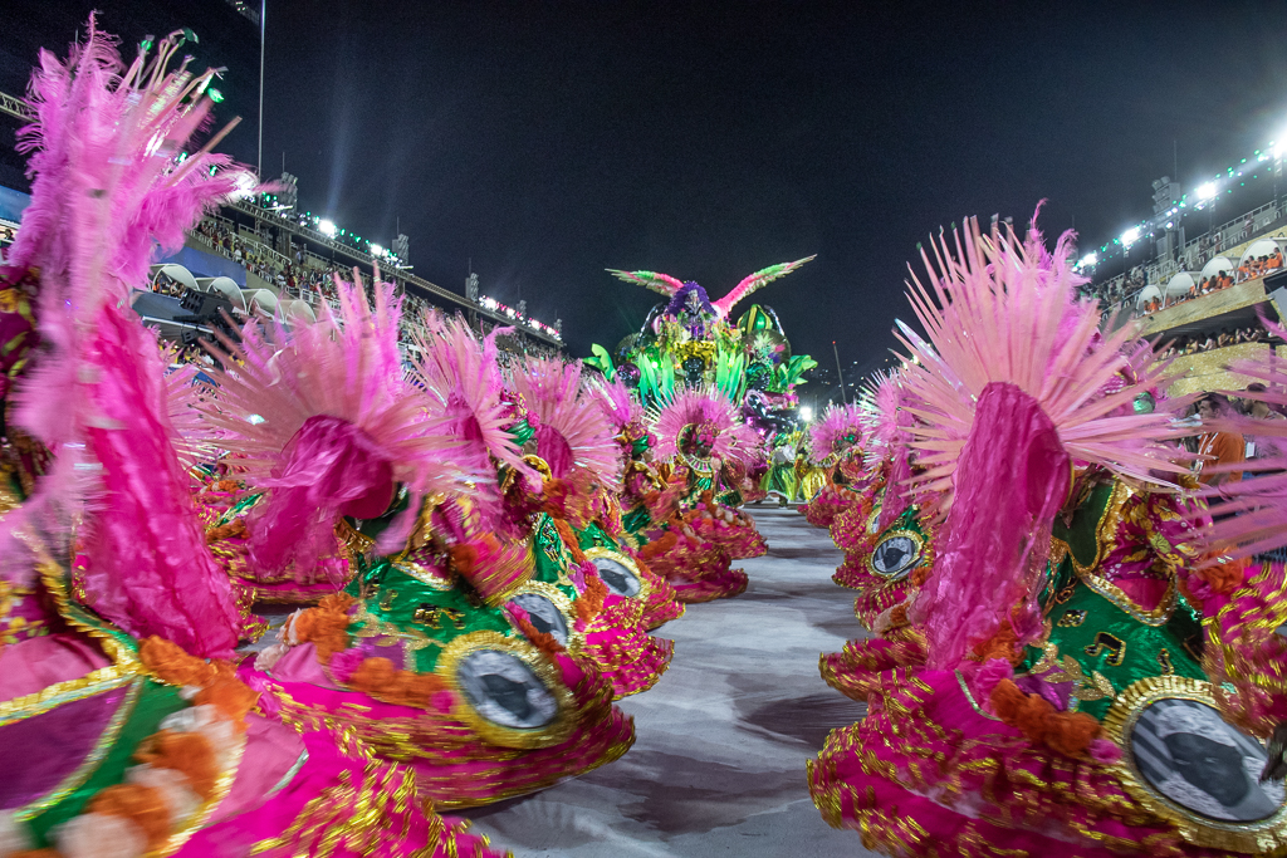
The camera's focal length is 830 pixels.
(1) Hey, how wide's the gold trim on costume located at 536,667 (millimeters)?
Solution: 369 millimeters.
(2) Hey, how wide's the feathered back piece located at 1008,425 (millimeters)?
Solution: 759 millimeters.
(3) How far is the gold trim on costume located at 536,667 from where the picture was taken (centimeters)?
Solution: 304.4 centimeters.
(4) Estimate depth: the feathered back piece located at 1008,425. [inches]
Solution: 92.8 inches.
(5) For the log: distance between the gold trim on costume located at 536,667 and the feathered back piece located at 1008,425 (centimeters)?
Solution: 181.6 centimeters.
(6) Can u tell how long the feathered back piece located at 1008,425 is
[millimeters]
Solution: 1237 millimeters.
